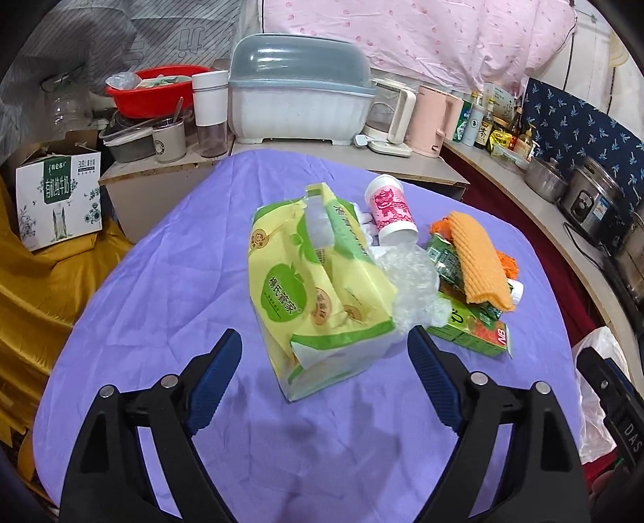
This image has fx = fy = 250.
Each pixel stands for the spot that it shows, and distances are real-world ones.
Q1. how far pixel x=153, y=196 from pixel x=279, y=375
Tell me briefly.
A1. As the crow flies, pixel x=153, y=196 to pixel x=279, y=375 is 57.0 cm.

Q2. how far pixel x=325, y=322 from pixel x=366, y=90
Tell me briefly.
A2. As the crow flies, pixel x=325, y=322 to pixel x=366, y=90 is 62.3 cm.

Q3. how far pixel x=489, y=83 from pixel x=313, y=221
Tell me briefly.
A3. As the crow flies, pixel x=489, y=83 to pixel x=313, y=221 is 127.2 cm.

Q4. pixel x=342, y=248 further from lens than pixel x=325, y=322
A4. yes

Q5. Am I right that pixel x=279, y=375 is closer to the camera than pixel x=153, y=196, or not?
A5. yes

